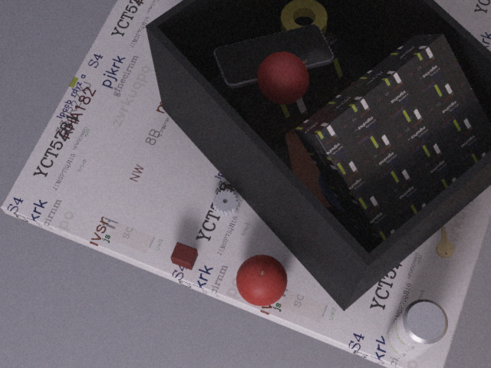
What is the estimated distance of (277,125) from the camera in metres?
1.10

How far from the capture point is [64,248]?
77.10 inches

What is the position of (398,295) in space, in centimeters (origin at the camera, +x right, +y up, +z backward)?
(20.8, -15.2, -104.8)

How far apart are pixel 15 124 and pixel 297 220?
134.9 centimetres

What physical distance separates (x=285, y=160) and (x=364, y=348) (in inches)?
11.36

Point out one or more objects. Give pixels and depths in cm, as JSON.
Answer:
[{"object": "phone", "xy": [253, 52], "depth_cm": 105.2}]

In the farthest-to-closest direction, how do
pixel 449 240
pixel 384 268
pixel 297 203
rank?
pixel 449 240 → pixel 384 268 → pixel 297 203

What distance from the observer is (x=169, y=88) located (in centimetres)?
104.9

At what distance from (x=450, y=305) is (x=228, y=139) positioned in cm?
37.9

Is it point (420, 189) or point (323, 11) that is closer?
point (420, 189)

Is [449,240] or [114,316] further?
[114,316]

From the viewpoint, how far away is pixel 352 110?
89.6 centimetres

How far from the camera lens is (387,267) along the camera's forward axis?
0.99 meters

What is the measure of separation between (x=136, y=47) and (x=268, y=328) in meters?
0.92

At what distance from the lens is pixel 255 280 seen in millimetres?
993

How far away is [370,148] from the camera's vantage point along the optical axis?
2.992 ft

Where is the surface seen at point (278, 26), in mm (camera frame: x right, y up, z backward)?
(50, 243, -1186)

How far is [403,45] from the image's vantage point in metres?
0.97
